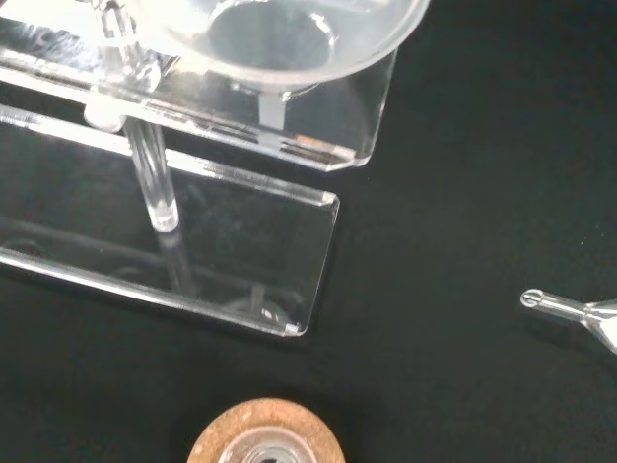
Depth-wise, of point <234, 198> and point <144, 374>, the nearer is point <144, 374>.
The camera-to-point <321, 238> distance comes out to 37 cm.
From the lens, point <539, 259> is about 38 cm away.
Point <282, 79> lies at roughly 17 cm from the camera.
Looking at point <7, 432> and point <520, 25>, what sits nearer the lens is point <7, 432>.
